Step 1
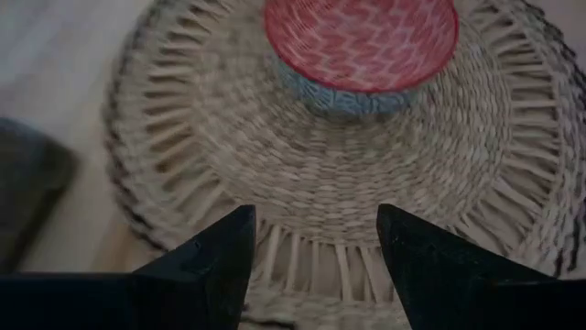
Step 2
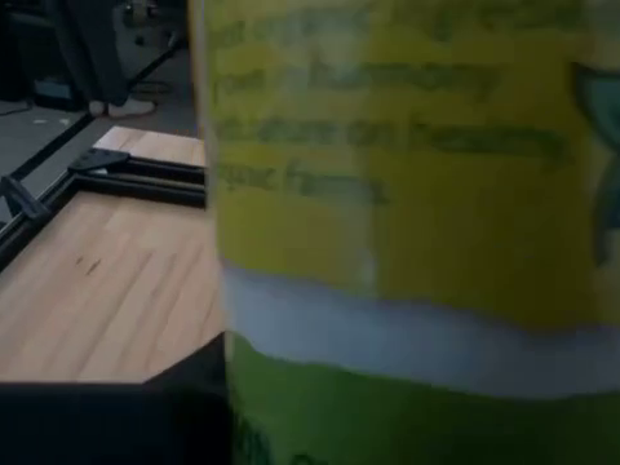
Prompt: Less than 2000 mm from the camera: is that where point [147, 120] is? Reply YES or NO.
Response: NO.

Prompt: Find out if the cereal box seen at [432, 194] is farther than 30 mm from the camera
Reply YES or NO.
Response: YES.

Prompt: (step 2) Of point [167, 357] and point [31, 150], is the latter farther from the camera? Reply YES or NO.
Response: YES.

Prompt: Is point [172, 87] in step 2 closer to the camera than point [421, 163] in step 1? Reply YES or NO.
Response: NO.

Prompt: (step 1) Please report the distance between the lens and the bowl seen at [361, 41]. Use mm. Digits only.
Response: 181

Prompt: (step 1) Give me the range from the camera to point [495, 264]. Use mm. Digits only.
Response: 63

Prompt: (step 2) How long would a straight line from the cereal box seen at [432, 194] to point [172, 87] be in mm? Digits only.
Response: 3150

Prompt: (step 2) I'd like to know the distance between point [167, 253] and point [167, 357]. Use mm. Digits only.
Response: 143

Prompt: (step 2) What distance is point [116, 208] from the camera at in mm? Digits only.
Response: 549

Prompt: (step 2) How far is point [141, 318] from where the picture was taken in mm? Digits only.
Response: 420

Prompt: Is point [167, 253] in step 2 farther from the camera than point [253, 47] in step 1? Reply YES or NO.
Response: YES.

